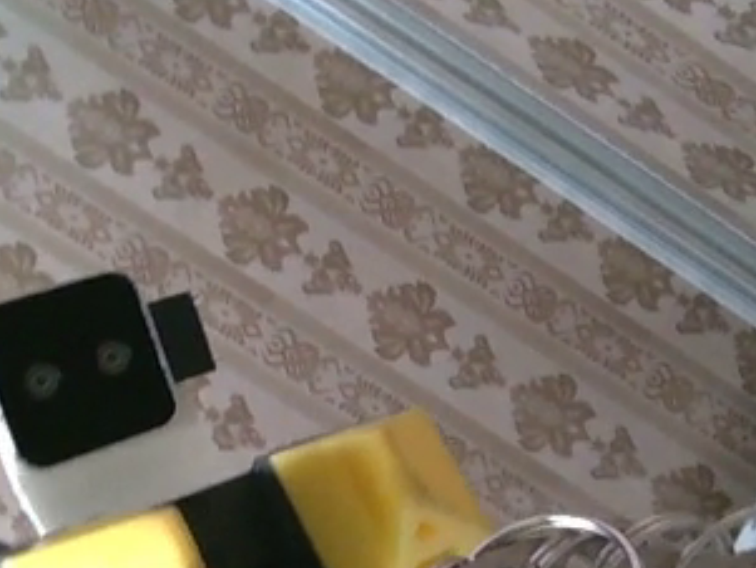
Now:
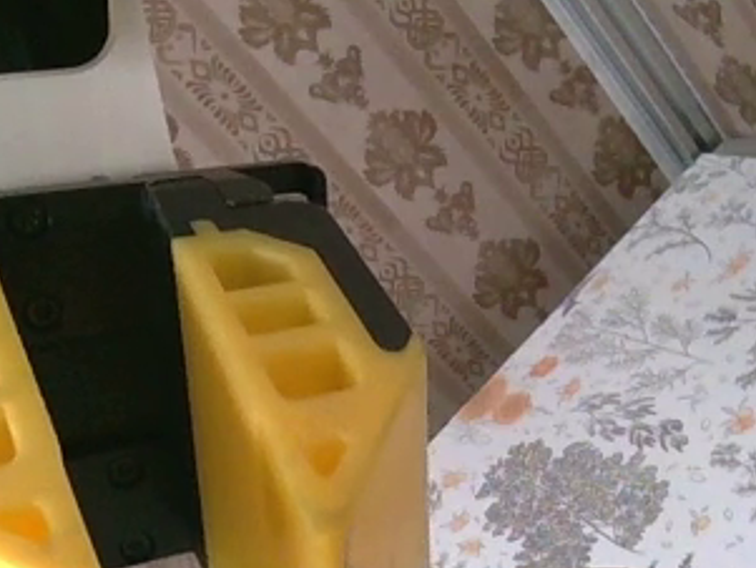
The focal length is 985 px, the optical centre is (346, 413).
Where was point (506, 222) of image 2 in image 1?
[670, 454]
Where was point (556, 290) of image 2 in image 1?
[741, 506]
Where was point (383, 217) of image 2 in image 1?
[548, 479]
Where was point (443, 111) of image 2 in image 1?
[578, 369]
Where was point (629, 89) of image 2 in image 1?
[752, 301]
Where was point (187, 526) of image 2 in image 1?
moved
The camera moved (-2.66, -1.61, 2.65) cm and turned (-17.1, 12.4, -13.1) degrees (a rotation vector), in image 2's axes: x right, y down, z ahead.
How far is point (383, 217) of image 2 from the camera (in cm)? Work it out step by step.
In image 1: (548, 479)
Lens distortion: small
With the camera's turn undone = (548, 479) rotated by (17.1, -12.4, 13.1) degrees = (348, 204)
Shift in x = 348 - 383 = -35 px
Pixels from centre = 348 - 346 = 2 px
Depth = (focal length * move right - pixels from centre * move ahead) / shift = (985 * (-2.66) - 2 * 2.65) / (-35) = (-2620.1 - 5.3) / (-35) = -2625.4 / (-35) = 75.0 cm
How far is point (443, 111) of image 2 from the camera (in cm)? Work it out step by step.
In image 1: (578, 369)
Lens distortion: small
With the camera's turn undone = (578, 369) rotated by (17.1, -12.4, 13.1) degrees = (406, 101)
Shift in x = 406 - 443 = -37 px
Pixels from centre = 406 - 346 = 60 px
Depth = (focal length * move right - pixels from centre * move ahead) / shift = (985 * (-2.66) - 60 * 2.65) / (-37) = (-2620.1 - 159) / (-37) = -2779.1 / (-37) = 75.1 cm
